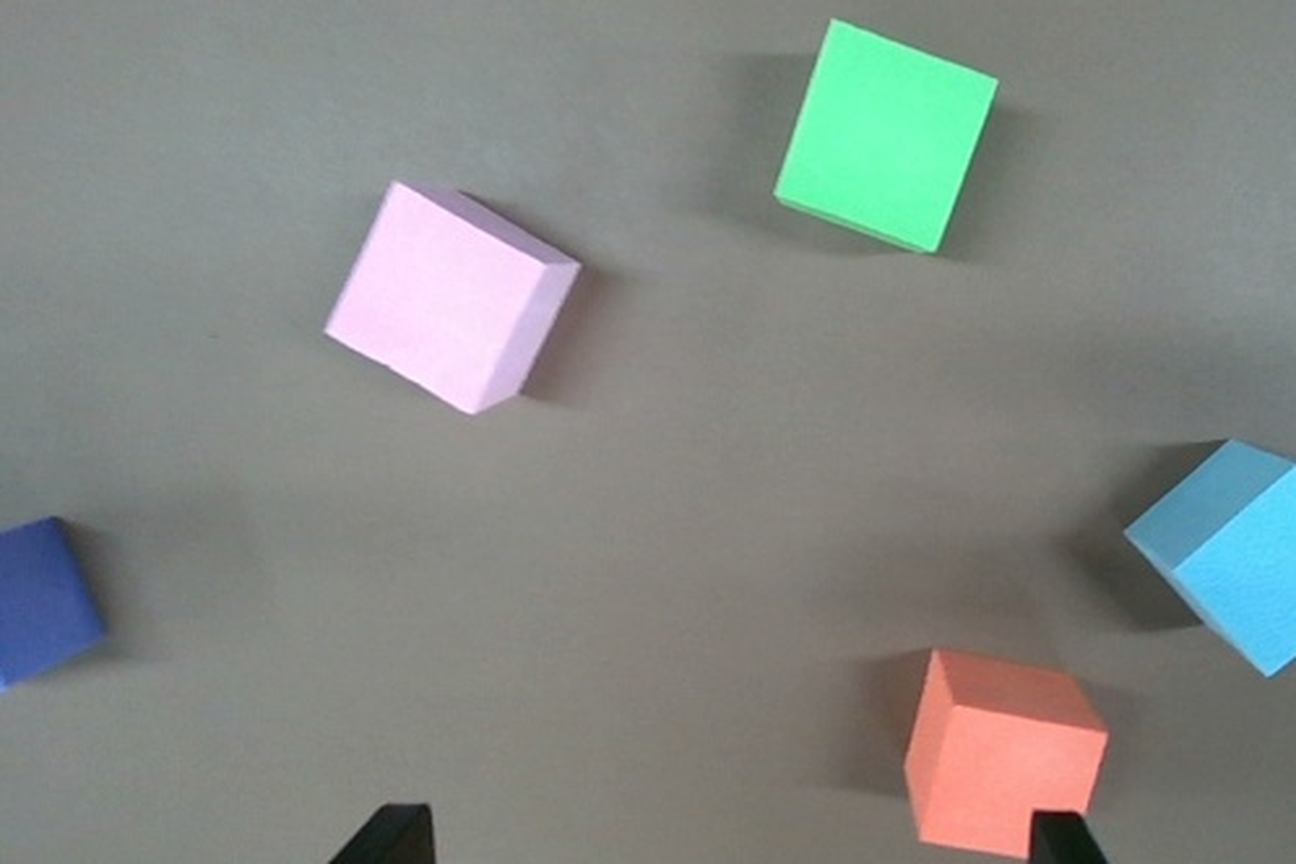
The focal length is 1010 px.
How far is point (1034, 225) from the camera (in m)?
0.410
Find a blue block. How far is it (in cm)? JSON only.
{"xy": [1258, 550], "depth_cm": 37.5}
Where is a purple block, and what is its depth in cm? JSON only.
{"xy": [454, 292], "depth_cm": 36.2}
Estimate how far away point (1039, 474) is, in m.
0.432
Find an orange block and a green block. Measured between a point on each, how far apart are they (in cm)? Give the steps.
Orange block: pixel (1008, 735), depth ≈ 39.3 cm
Green block: pixel (893, 115), depth ≈ 34.5 cm
Difference across the image ≈ 23.0 cm
Depth difference = 39.3 − 34.5 = 4.8 cm
Distance = √(difference across the image² + depth difference²) = √(23.0² + 4.8²) = 23.5 cm
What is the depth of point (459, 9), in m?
0.396
